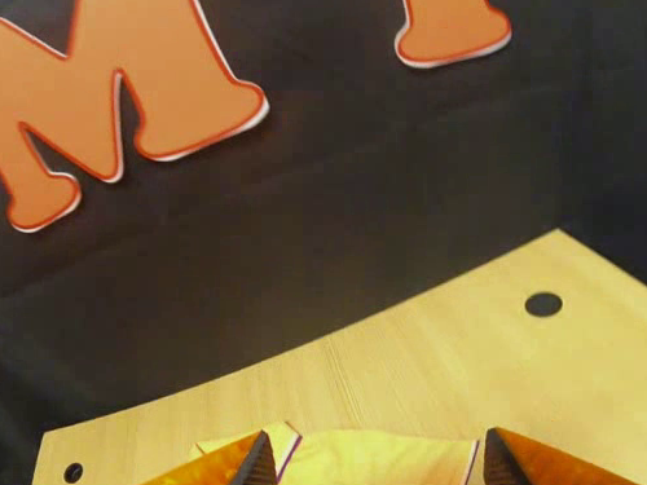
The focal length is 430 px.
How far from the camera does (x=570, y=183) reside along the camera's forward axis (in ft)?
1.847

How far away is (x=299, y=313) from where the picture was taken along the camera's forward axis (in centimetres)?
59.4

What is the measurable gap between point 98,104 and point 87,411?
59.3 cm

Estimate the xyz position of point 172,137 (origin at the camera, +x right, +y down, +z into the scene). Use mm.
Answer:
(-167, -130, 421)

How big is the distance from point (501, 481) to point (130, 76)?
475 millimetres

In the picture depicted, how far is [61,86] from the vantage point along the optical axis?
14.11 inches

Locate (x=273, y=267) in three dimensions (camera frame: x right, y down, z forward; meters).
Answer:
(-0.066, 0.036, 0.541)

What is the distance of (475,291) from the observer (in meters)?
0.586

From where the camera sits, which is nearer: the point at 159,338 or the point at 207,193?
the point at 207,193

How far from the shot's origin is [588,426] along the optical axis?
0.320m

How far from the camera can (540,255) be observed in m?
0.595

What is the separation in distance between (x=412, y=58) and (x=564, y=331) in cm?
42.0

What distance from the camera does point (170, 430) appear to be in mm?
552

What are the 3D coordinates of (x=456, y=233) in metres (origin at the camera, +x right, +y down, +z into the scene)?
(0.190, -0.016, 0.574)

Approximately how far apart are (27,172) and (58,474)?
22.82 inches

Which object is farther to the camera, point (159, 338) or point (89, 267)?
point (159, 338)

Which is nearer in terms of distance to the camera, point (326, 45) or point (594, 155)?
point (326, 45)

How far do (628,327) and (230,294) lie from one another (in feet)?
1.715

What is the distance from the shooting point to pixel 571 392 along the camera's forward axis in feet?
1.202

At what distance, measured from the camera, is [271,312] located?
58.2cm

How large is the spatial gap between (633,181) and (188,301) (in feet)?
2.508
